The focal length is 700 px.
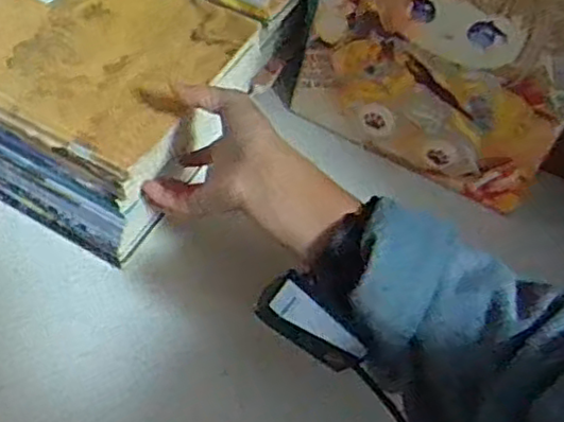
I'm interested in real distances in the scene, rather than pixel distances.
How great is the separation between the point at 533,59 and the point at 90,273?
40.9cm

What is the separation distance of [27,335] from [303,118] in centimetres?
34.8

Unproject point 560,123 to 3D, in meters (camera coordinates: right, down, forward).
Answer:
(0.226, -0.074, 0.613)

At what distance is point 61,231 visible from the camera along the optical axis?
61.0 cm

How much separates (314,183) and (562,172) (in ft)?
1.081

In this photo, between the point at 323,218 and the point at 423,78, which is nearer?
the point at 323,218

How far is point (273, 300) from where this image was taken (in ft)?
1.417

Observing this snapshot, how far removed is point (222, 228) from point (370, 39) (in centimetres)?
22.1

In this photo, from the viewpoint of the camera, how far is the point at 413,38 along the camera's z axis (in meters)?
0.627

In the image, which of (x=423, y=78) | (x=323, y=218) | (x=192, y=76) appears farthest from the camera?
(x=423, y=78)

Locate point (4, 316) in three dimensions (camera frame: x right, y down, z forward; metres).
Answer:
(-0.235, 0.089, 0.568)

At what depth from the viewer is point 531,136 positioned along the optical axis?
0.629 meters

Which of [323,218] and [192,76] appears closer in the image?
[323,218]

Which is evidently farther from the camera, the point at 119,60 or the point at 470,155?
the point at 470,155

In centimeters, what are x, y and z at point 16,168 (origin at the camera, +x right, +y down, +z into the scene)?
(-23.1, -3.7, 57.9)

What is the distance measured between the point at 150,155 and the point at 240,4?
0.621 ft

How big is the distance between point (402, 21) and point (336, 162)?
169 mm

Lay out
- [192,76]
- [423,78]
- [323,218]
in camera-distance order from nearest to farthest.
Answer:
[323,218] → [192,76] → [423,78]

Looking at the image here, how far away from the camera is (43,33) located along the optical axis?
60.0 centimetres

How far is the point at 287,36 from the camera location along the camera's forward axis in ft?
2.318

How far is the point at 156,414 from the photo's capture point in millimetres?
530

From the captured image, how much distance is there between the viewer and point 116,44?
0.602m

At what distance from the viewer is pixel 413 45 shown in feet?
2.065
